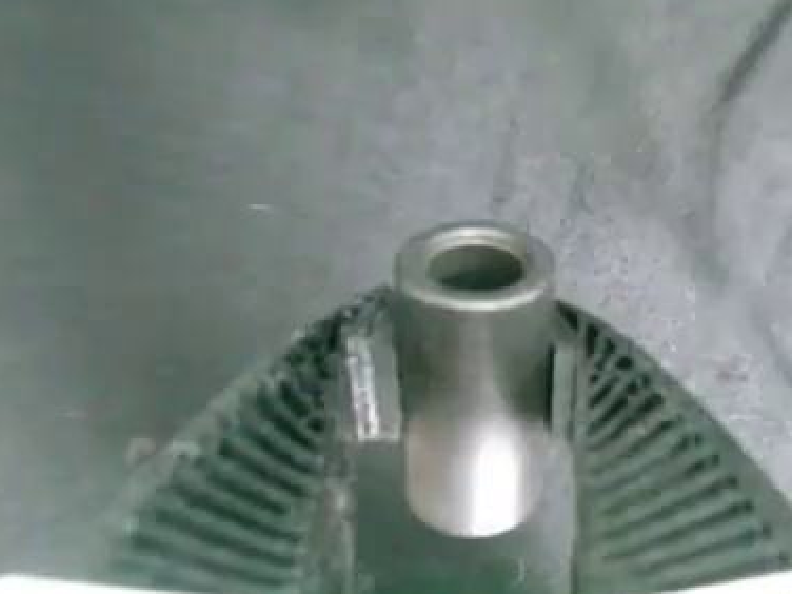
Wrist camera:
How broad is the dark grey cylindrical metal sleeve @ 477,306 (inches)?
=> 0.7 inches
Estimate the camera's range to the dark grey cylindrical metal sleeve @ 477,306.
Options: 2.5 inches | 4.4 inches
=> 4.4 inches
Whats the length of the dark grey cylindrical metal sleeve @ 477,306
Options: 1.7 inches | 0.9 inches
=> 1.7 inches
